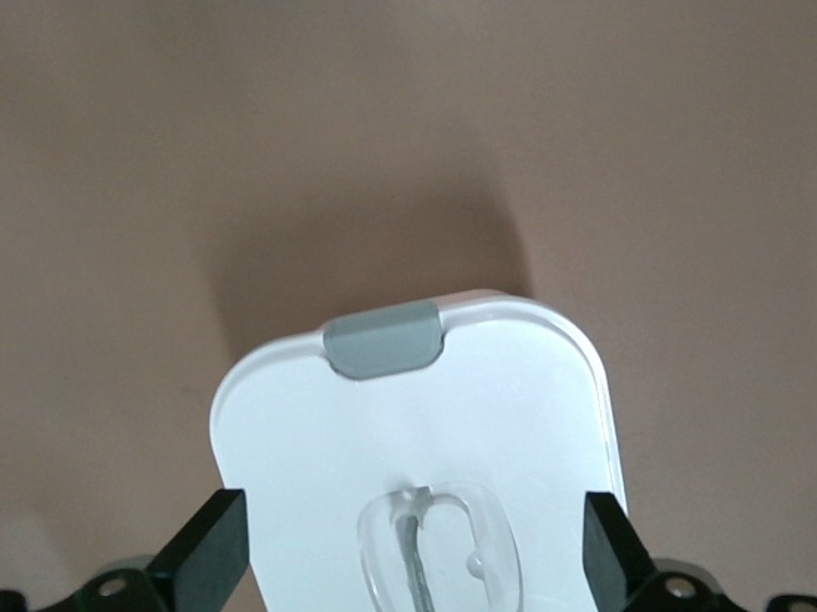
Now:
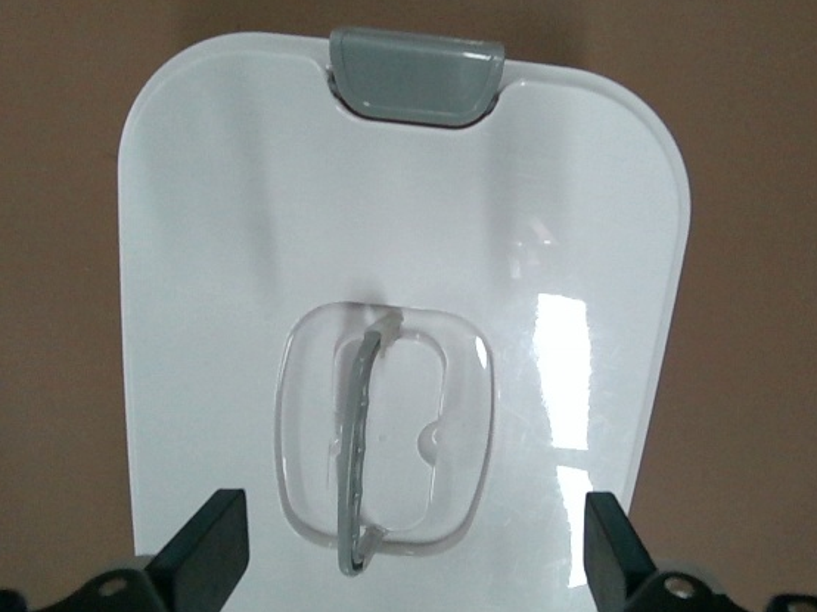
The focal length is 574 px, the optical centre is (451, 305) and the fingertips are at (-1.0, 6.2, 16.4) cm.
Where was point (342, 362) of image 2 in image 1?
[398, 529]
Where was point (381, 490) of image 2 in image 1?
[452, 605]
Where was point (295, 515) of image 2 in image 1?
out of view
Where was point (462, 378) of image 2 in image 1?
[483, 515]
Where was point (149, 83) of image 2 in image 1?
[216, 399]
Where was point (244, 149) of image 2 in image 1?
[290, 423]
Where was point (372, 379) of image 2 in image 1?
[421, 535]
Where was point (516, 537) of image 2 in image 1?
[560, 611]
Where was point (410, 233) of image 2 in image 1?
[415, 439]
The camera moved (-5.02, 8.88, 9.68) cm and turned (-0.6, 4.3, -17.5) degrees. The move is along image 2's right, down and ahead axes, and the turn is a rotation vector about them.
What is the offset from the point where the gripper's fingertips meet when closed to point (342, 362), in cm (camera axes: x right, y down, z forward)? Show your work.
In image 1: (398, 529)
Lens distortion: small
With the camera's turn undone = (398, 529) rotated by (0.6, -4.3, 17.5) degrees = (290, 492)
Shift in y = 492 - 362 = 130 px
Pixels from centre = 492 - 305 = 187 px
Depth = (focal length · move down - pixels from centre · move ahead) / shift = (574 · 8.88 - 187 · 9.68) / 130 = (5097.12 - 1810.16) / 130 = 3286.96 / 130 = 25.3 cm
Right of the camera = (x - centre x) · depth / focal length = (342 - 451) · 25.3 / 574 = -4.8 cm
Down from the camera = (y - centre y) · depth / focal length = (362 - 305) · 25.3 / 574 = 2.5 cm
From the fingertips = (right, down, depth) - fingertips = (-4.8, 2.5, 25.3) - (-1.0, 6.2, 16.4) = (-3.8, -3.7, 8.9) cm
Between the fingers? no
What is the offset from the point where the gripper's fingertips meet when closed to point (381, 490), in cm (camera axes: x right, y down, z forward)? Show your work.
In image 1: (452, 605)
Lens distortion: small
With the camera's turn undone = (452, 605) rotated by (0.6, -4.3, 17.5) degrees = (320, 580)
Shift in y = 580 - 490 = 90 px
Pixels from centre = 580 - 305 = 275 px
Depth = (focal length · move down - pixels from centre · move ahead) / shift = (574 · 8.88 - 275 · 9.68) / 90 = (5097.12 - 2662) / 90 = 2435.12 / 90 = 27.1 cm
Right of the camera = (x - centre x) · depth / focal length = (381 - 451) · 27.1 / 574 = -3.3 cm
Down from the camera = (y - centre y) · depth / focal length = (490 - 305) · 27.1 / 574 = 8.7 cm
From the fingertips = (right, down, depth) - fingertips = (-3.3, 8.7, 27.1) - (-1.0, 6.2, 16.4) = (-2.3, 2.5, 10.7) cm
Between the fingers? no
